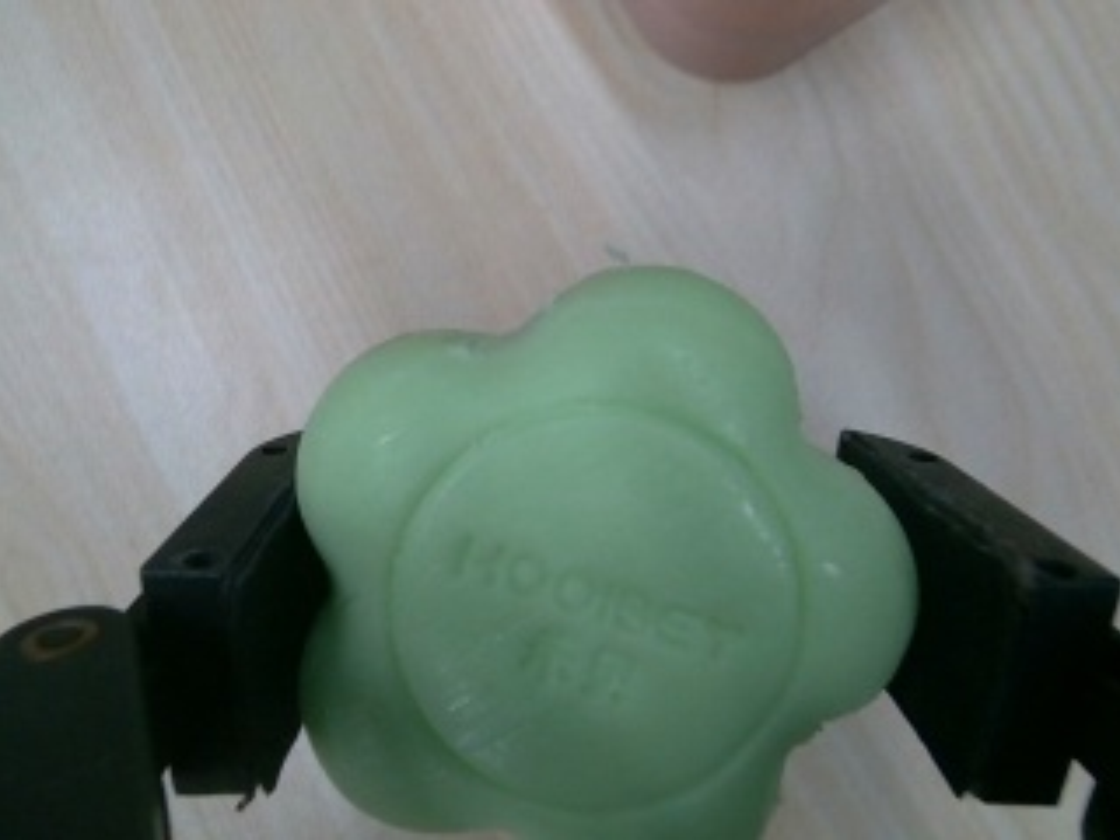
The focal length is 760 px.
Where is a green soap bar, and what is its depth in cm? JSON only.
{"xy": [621, 603], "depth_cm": 6.6}
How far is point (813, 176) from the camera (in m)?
0.150
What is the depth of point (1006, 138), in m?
0.150
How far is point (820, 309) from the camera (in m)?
0.149
